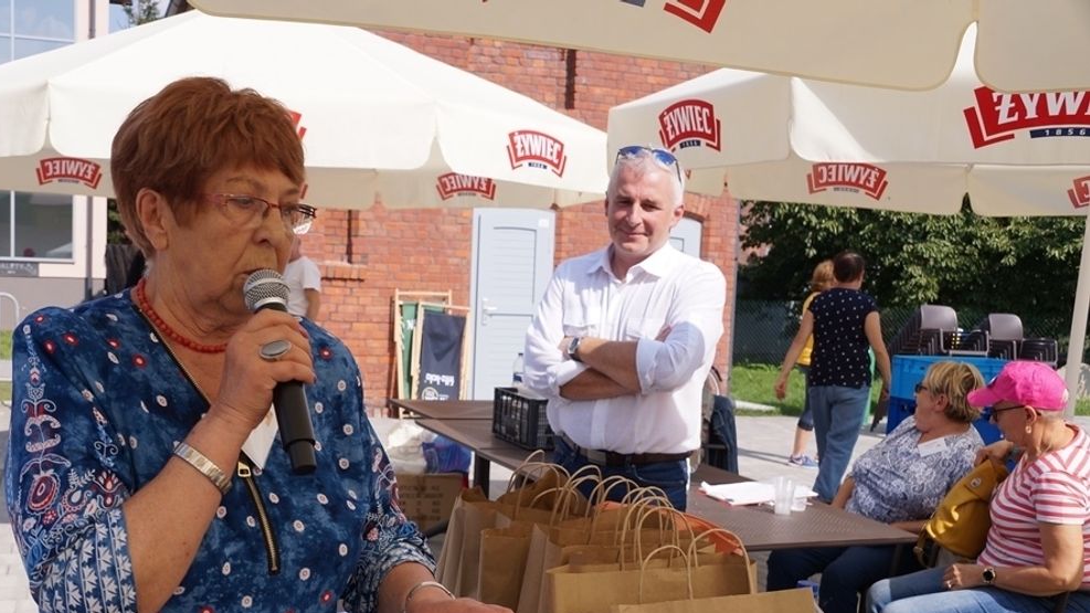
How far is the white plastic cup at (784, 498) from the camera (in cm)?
466.8
